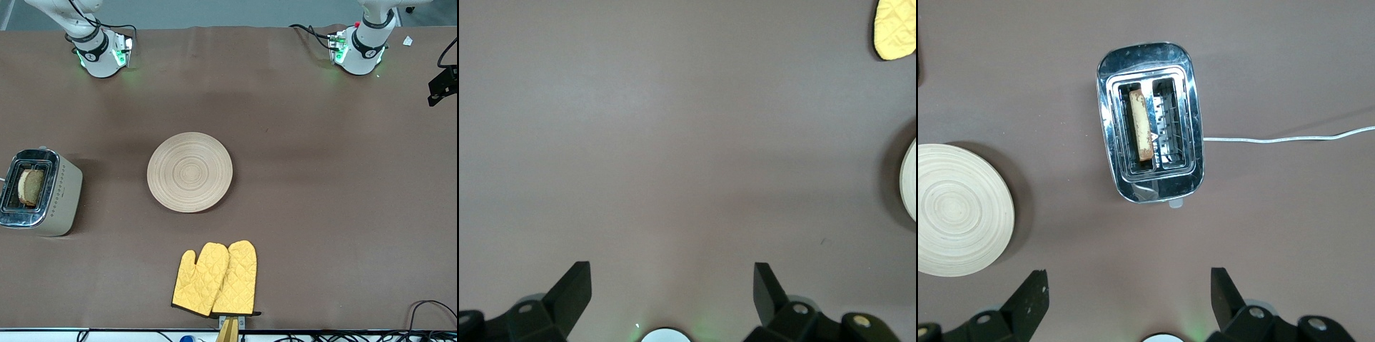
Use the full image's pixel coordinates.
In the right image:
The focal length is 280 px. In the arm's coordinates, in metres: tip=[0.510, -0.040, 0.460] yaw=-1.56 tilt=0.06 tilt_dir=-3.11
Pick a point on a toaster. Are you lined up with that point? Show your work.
Toaster: at (1146, 57)
Spot straight below the gripper: (1139, 178)
Error right in the image ≈ 0.013 m
Error up in the image ≈ 0.185 m
Image right, in the arm's axes = (cos(yaw), sin(yaw)) = (cos(-1.56), sin(-1.56)) = (0.011, -1.000)
Image up, in the arm's axes = (-sin(yaw), cos(yaw)) = (1.000, 0.011)
Move = error right × image right + error up × image up = 0.013 × (0.011, -1.000) + 0.185 × (1.000, 0.011) = (0.185, -0.011) m
Goal = tip + move = (0.510, -0.040) + (0.185, -0.011) = (0.695, -0.051) m
Length of the move = √(0.185² + (-0.011)²) = 0.185 m
Lined up (within 0.02 m)? 0.185 ≥ 0.02, so no
